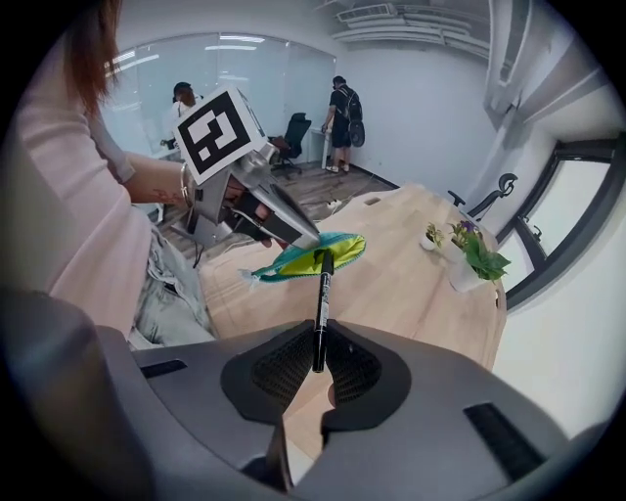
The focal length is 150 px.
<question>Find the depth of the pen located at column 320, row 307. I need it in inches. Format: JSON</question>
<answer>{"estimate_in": 4.8}</answer>
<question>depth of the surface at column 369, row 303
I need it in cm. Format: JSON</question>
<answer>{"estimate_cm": 30.8}</answer>
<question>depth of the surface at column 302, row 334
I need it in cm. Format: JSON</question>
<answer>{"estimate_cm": 9.0}</answer>
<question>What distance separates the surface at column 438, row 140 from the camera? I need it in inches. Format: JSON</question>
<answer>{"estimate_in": 63.5}</answer>
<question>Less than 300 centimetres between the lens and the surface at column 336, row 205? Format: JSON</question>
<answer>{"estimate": true}</answer>
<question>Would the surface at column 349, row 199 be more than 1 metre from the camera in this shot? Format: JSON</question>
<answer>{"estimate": true}</answer>
